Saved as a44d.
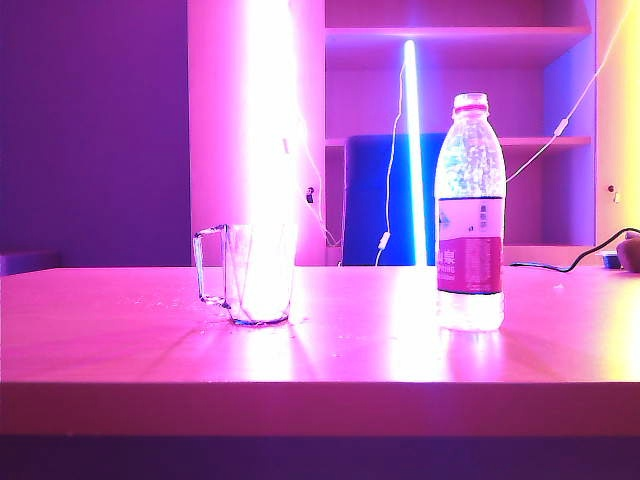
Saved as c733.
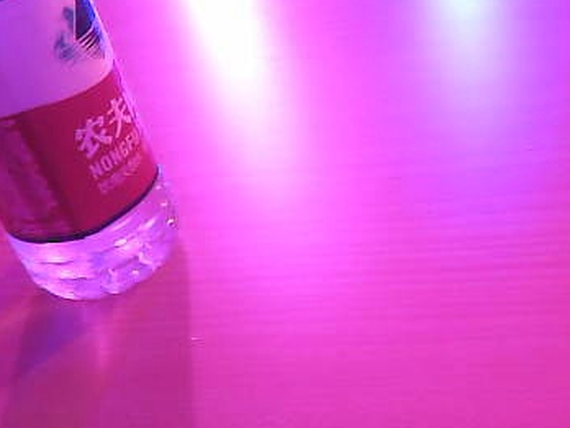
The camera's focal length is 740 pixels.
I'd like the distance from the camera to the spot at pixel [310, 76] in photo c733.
421 millimeters

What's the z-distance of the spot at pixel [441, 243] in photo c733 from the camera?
292 millimeters

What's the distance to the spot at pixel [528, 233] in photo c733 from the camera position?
285 millimeters

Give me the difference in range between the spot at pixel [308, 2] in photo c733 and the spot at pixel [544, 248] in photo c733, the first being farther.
225 millimeters

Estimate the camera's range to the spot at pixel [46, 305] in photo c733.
313 millimeters

